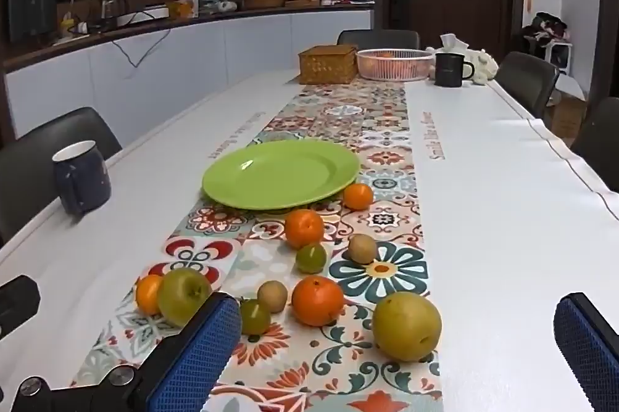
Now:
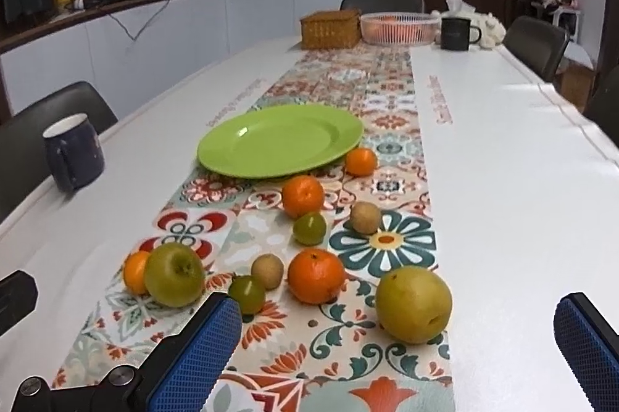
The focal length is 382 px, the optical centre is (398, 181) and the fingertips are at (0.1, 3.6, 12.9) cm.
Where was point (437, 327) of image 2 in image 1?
[427, 346]
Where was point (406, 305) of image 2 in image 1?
[399, 326]
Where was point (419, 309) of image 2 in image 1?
[411, 330]
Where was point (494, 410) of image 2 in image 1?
out of view
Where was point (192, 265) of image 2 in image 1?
[203, 289]
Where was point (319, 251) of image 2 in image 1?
[321, 278]
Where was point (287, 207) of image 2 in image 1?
[290, 238]
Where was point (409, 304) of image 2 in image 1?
[402, 325]
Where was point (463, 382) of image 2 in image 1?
[452, 395]
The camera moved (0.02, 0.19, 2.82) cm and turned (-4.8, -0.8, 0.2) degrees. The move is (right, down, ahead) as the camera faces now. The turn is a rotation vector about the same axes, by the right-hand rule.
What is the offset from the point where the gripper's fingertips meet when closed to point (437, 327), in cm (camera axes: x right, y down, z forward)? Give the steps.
Match in image 1: (427, 346)
Lens distortion: too large to triangulate
Depth ≈ 22.2 cm
Right of the camera ≈ 2.4 cm
Down from the camera ≈ 8.9 cm
From the fingertips = (right, down, depth) - fingertips = (2.4, 8.9, 22.2) - (0.1, 3.6, 12.9) = (2.3, 5.3, 9.3) cm
Between the fingers? no
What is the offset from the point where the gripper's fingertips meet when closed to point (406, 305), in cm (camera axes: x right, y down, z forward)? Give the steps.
Match in image 1: (399, 326)
Lens distortion: too large to triangulate
Depth ≈ 21.7 cm
Right of the camera ≈ 0.5 cm
Down from the camera ≈ 7.3 cm
From the fingertips = (right, down, depth) - fingertips = (0.5, 7.3, 21.7) - (0.1, 3.6, 12.9) = (0.4, 3.7, 8.8) cm
Between the fingers? no
